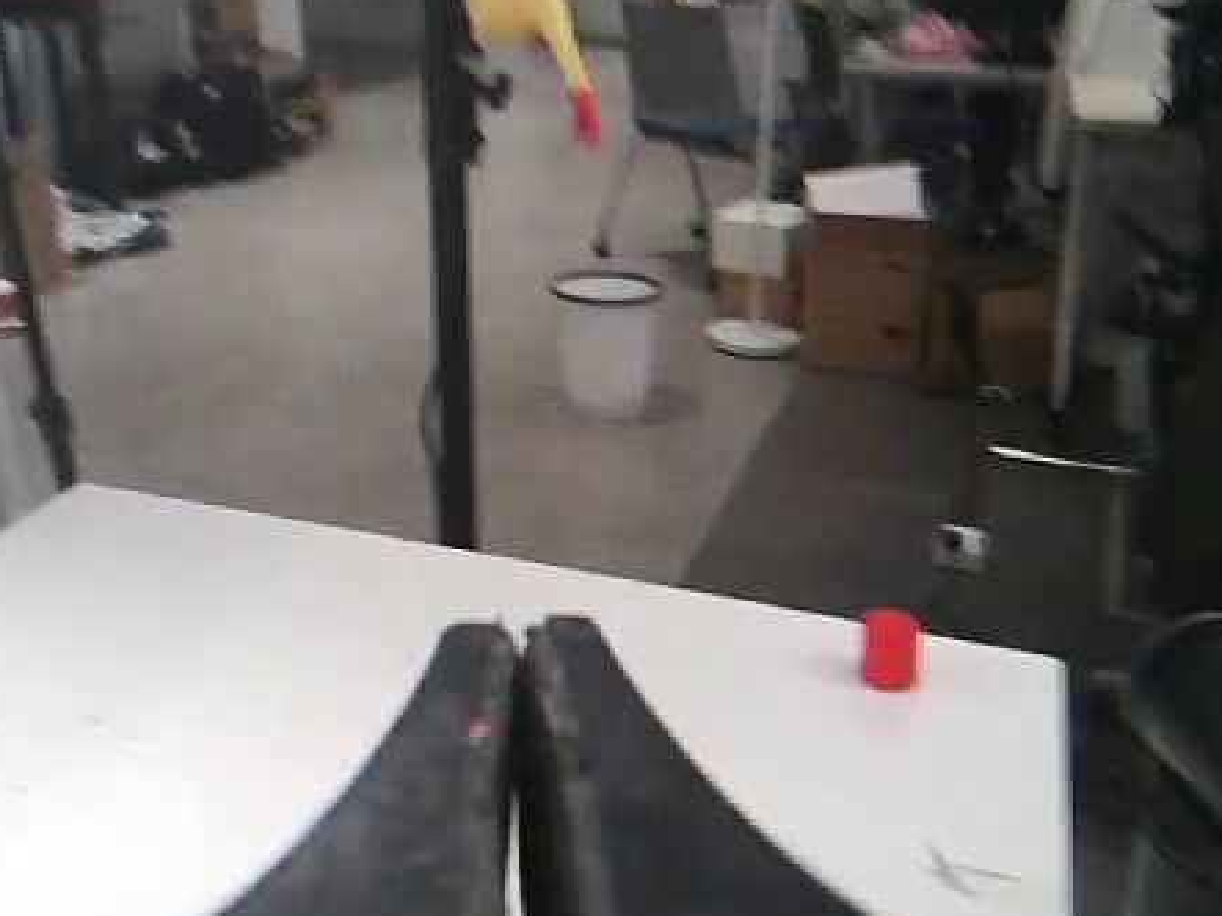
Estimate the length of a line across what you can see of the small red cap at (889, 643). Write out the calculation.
Real size ≈ 4.7 cm
Opposite edges: (889, 608), (889, 691)
Size in the image = 691 − 608 = 83 px
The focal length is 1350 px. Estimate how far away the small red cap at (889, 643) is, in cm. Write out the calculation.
Distance = focal length × real size ÷ size in the image = 1350 × 4.7 ÷ 83 = 76.4 cm
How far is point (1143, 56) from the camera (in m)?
3.014
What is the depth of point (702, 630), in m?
0.834
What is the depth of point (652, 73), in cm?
376.7
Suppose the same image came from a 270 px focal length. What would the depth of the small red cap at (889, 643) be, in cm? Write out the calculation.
Distance = focal length × real size ÷ size in the image = 270 × 4.7 ÷ 83 = 15.3 cm
